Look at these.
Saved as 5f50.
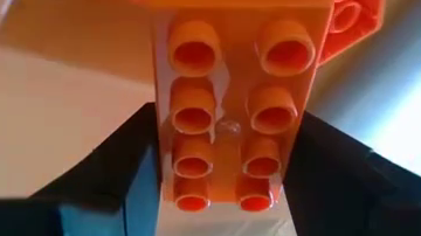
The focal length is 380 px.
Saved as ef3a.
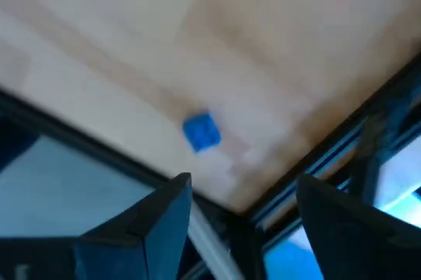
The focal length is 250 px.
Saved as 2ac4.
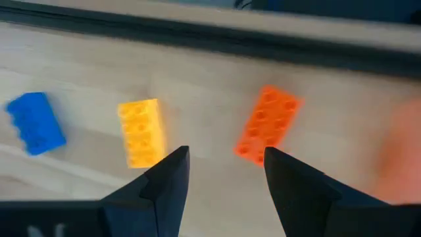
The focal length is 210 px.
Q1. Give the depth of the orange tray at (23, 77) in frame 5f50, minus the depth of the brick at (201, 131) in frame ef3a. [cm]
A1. -15.2 centimetres

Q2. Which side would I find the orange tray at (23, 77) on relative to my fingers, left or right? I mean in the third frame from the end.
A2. Left

